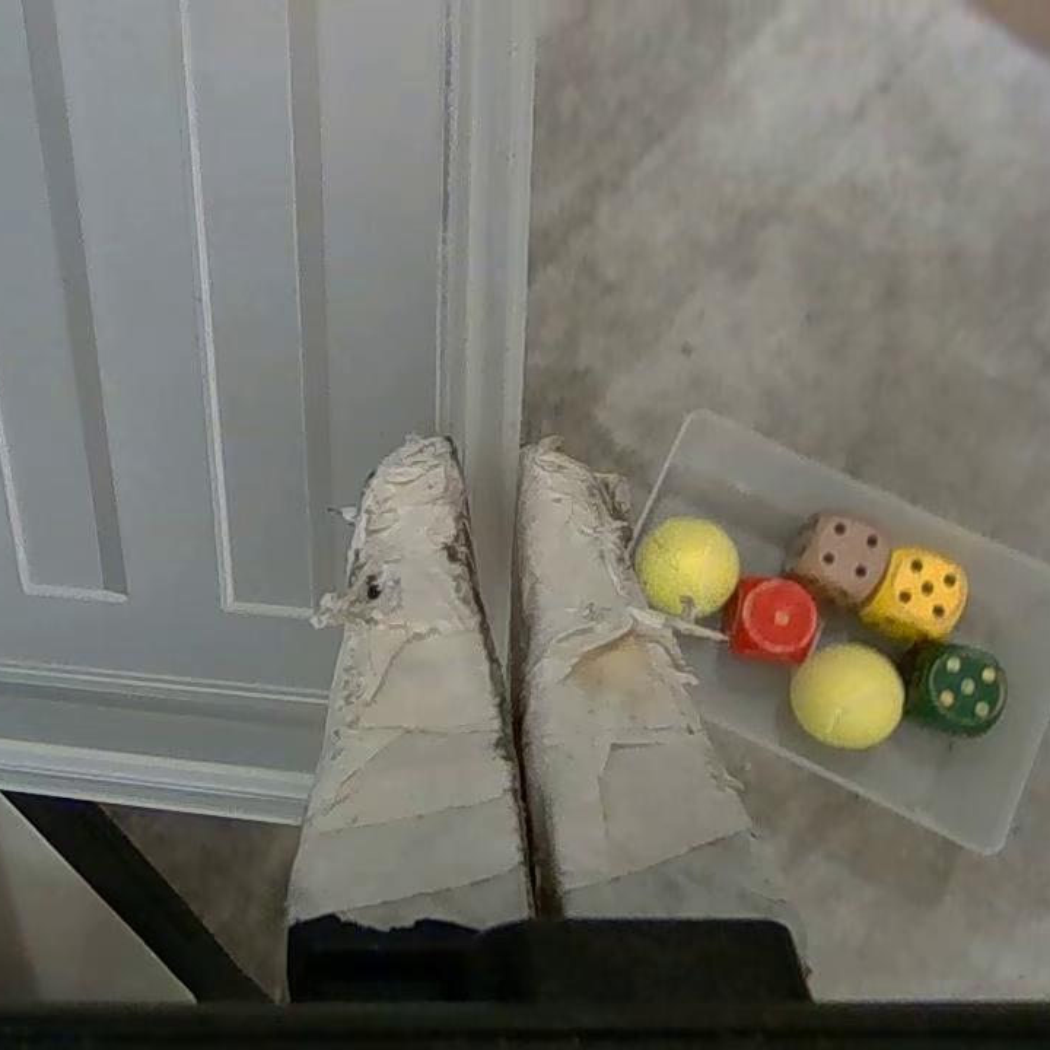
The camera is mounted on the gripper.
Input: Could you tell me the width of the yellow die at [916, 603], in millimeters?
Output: about 52 millimeters
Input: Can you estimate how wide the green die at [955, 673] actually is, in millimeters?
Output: about 58 millimeters
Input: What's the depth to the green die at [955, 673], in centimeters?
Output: about 57.7 centimeters
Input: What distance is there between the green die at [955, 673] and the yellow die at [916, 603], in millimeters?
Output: about 48 millimeters
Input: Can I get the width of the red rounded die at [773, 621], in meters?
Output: about 0.058 meters
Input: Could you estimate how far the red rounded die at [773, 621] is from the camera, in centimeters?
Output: about 59.1 centimeters
